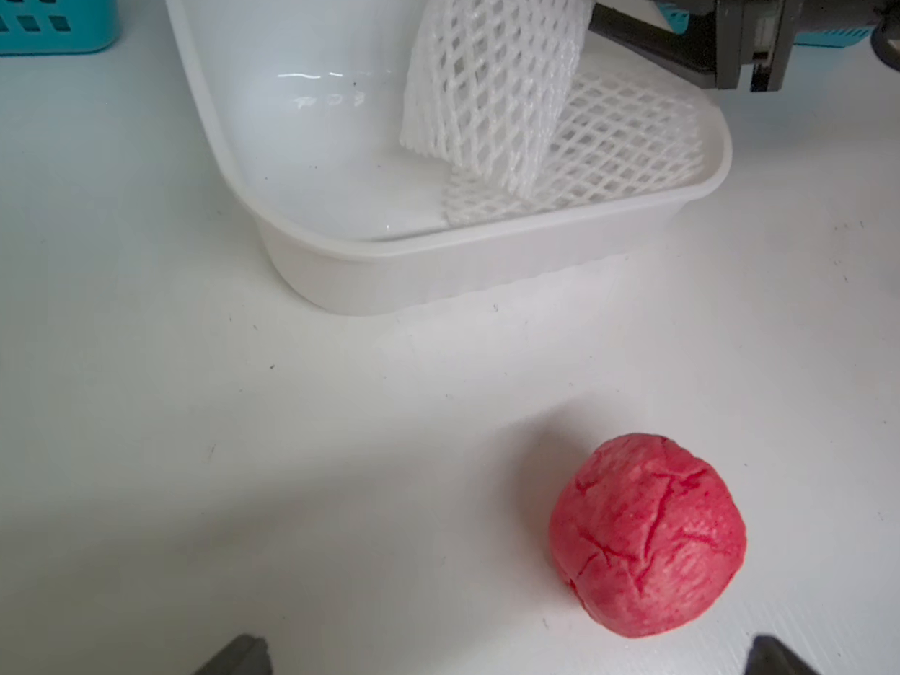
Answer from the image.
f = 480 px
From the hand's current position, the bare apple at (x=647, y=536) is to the right.
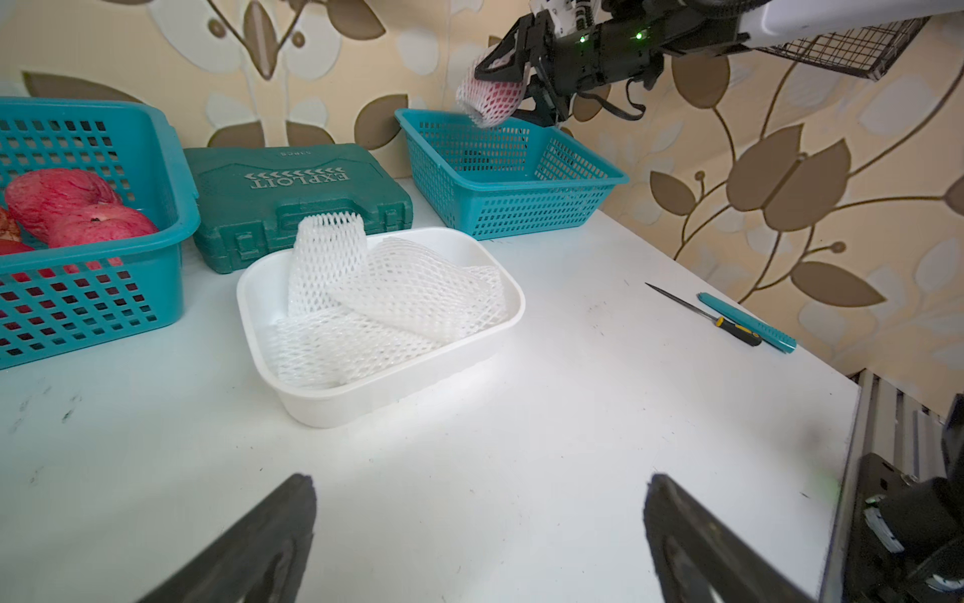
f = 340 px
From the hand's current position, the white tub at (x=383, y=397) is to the left.
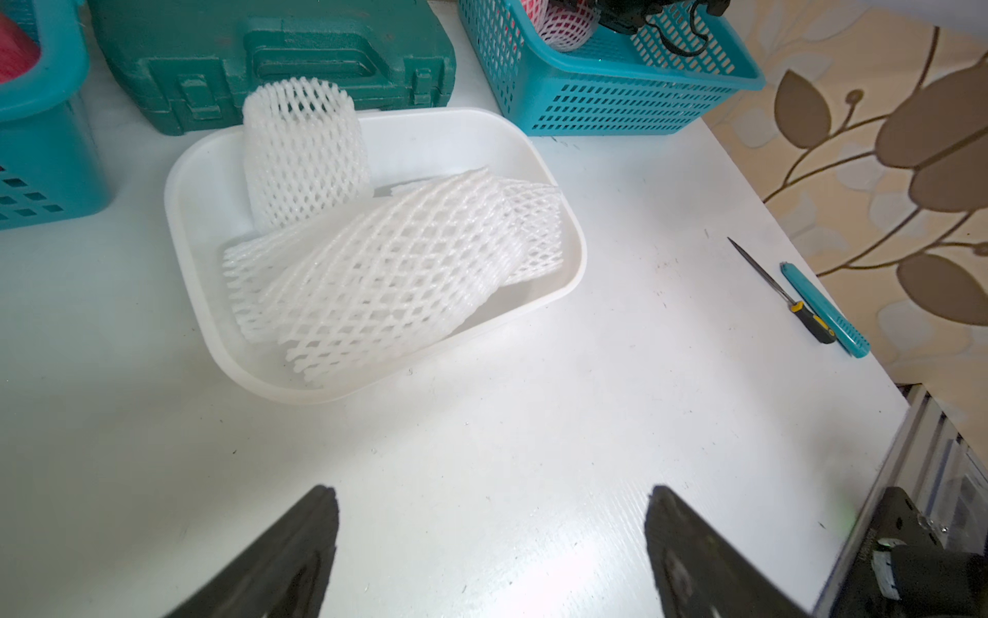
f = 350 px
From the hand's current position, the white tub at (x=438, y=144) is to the left.
